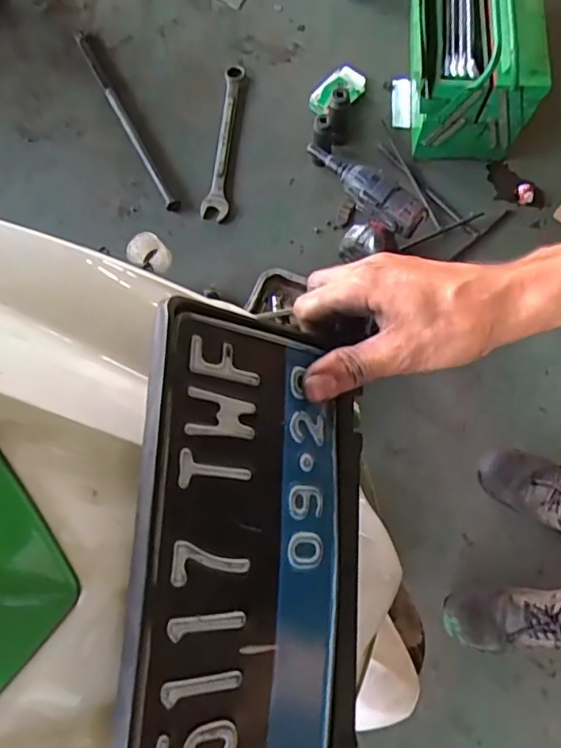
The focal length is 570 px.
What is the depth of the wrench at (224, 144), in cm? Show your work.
Edge pixels: (235, 65), (215, 221)
Actual size parallel to the image plane ≈ 34.1 cm
Size in the image = √((235 − 215)² + (221 − 65)²) = 157 px
Distance = focal length × actual size / size in the image = 570 × 34.1 / 157 = 123.8 cm
